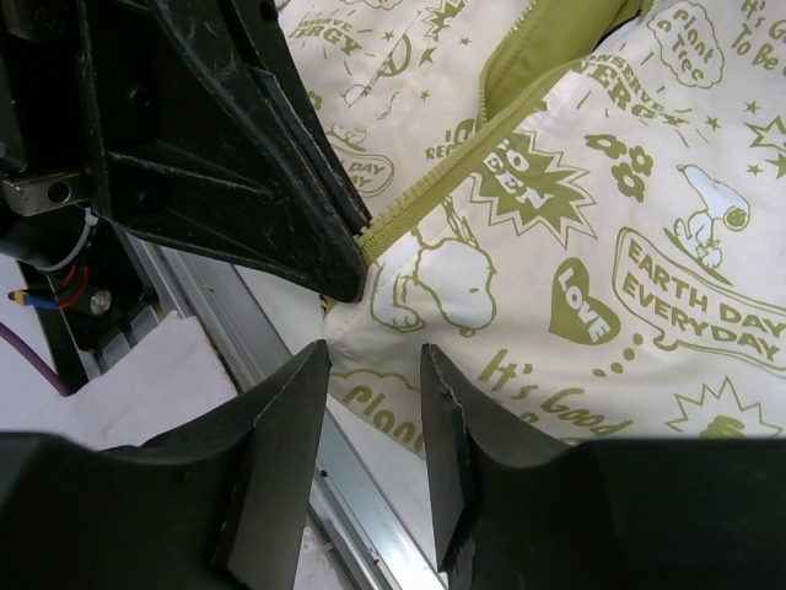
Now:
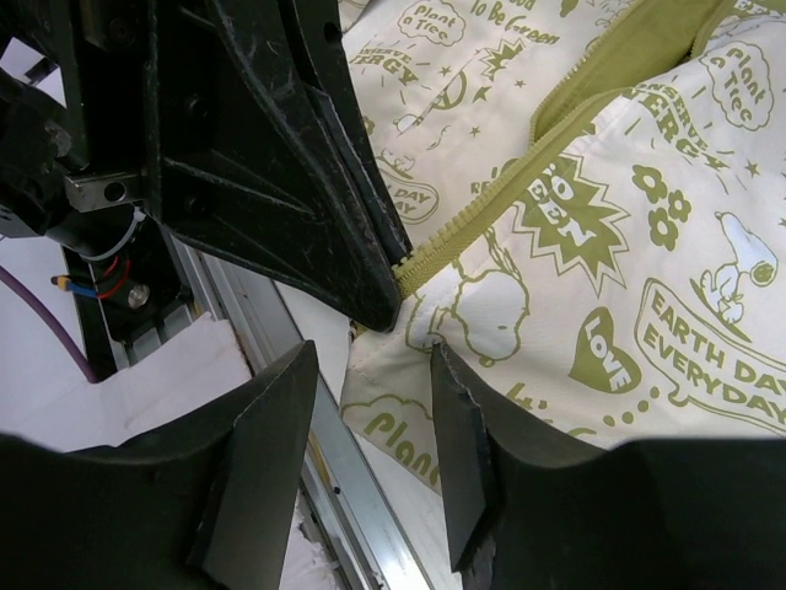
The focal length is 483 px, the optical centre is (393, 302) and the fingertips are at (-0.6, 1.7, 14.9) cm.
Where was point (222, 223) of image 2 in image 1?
[177, 215]
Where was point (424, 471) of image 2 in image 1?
[407, 438]
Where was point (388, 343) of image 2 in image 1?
[357, 314]
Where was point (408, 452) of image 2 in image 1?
[387, 420]
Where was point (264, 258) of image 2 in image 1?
[224, 245]
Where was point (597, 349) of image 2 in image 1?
[573, 300]
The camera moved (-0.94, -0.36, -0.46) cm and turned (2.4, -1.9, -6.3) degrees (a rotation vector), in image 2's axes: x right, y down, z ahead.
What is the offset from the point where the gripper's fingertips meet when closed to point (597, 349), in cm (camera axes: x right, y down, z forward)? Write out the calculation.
Match in image 1: (573, 300)
Lens distortion: small
Corrected for the turn = (573, 300) rotated by (-2.4, 1.9, 6.3) degrees = (590, 341)
Parallax in y = 341 - 349 = -8 px, too small to triangulate
Depth: about 15.2 cm
Right of the camera = (x - centre x) * depth / focal length = (597 - 393) * 15.2 / 483 = 6.4 cm
Down from the camera = (y - centre y) * depth / focal length = (349 - 302) * 15.2 / 483 = 1.5 cm
From the fingertips = (right, down, depth) - fingertips = (6.4, 1.5, 15.2) - (-0.6, 1.7, 14.9) = (7.0, -0.2, 0.3) cm
Would the fingertips close on that exact spot? no
